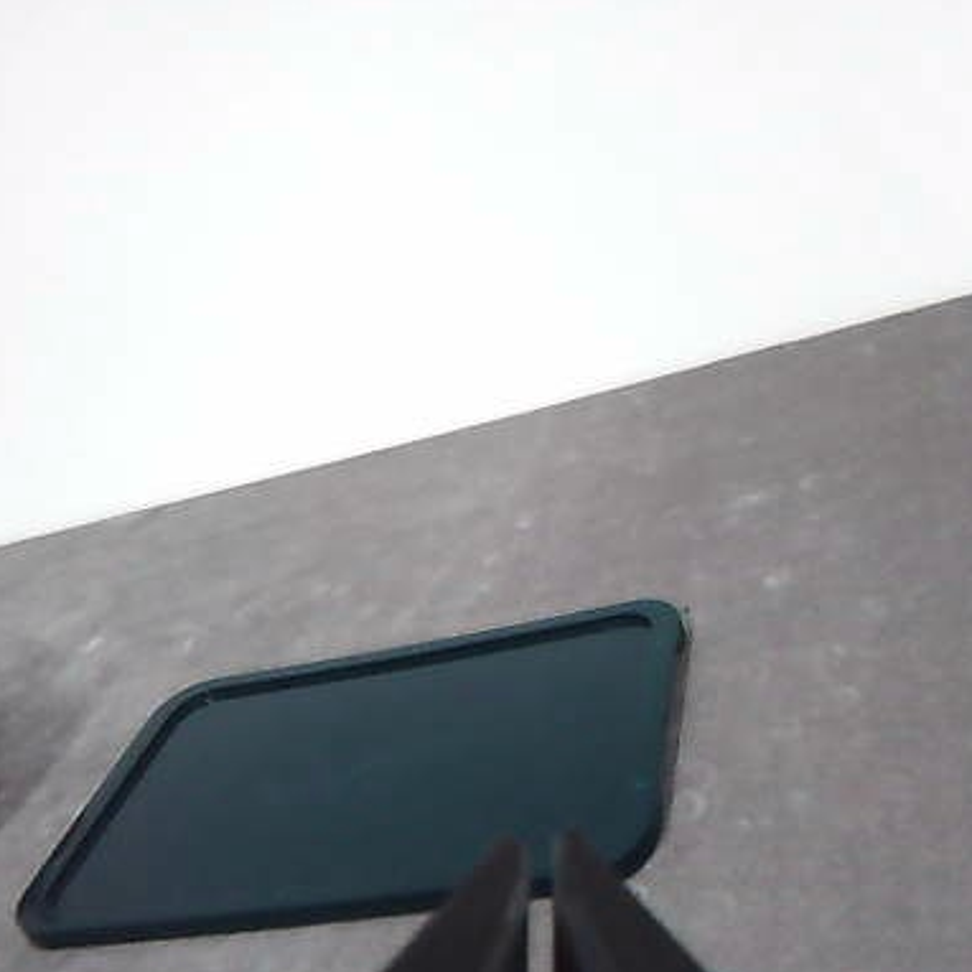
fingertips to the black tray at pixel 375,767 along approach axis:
31 cm.
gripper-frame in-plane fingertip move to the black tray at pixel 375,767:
Left: 7 cm, down: 16 cm.
